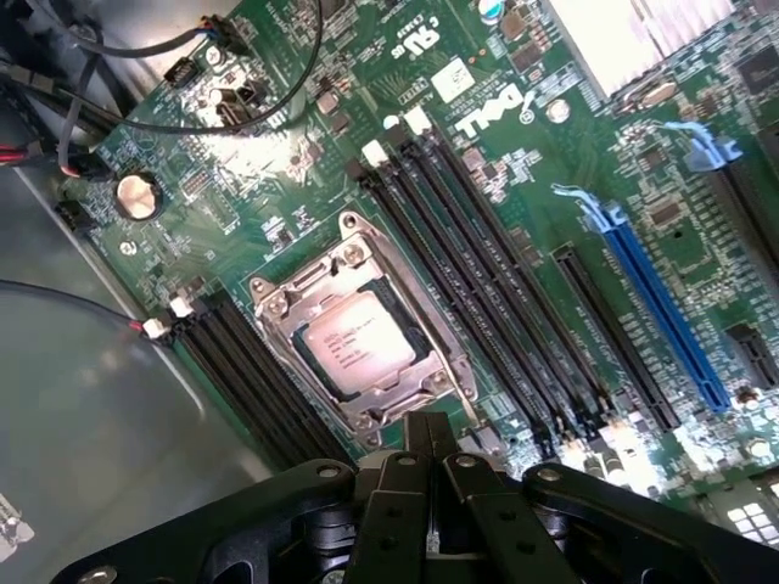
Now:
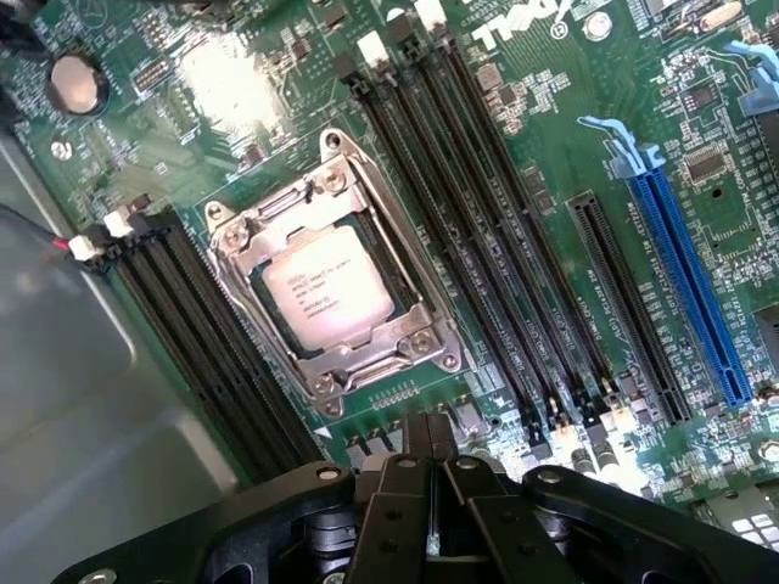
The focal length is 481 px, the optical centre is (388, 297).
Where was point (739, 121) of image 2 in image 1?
[688, 175]
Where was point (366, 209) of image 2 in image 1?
[383, 276]
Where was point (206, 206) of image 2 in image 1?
[250, 282]
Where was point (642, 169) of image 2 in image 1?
[607, 227]
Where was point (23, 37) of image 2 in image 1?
[94, 165]
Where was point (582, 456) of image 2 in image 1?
[592, 464]
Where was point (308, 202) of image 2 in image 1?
[334, 274]
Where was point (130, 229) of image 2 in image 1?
[192, 310]
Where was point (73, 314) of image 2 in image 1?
[151, 382]
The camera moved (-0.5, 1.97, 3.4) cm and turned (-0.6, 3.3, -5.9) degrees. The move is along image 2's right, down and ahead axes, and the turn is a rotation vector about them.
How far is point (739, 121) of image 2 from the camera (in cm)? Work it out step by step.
Same point in image 1: (688, 175)
Lens distortion: small
Corrected for the turn = (688, 175) rotated by (0.6, -3.3, 5.9) degrees = (662, 203)
Disparity in y = 203 - 121 = 82 px
Pixels from centre = 203 - 297 = -94 px
Depth = (focal length · move down - pixels from centre · move ahead) / disparity = (481 · 1.97 - (-94) · 3.4) / 82 = (947.57 - (-319.6)) / 82 = 1267.17 / 82 = 15.5 cm
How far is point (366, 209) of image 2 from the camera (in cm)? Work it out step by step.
Same point in image 1: (383, 276)
Lens distortion: small
Corrected for the turn = (383, 276) rotated by (0.6, -3.3, 5.9) degrees = (358, 269)
Disparity in y = 269 - 209 = 60 px
Pixels from centre = 269 - 297 = -28 px
Depth = (focal length · move down - pixels from centre · move ahead) / disparity = (481 · 1.97 - (-28) · 3.4) / 60 = (947.57 - (-95.2)) / 60 = 1042.77 / 60 = 17.4 cm
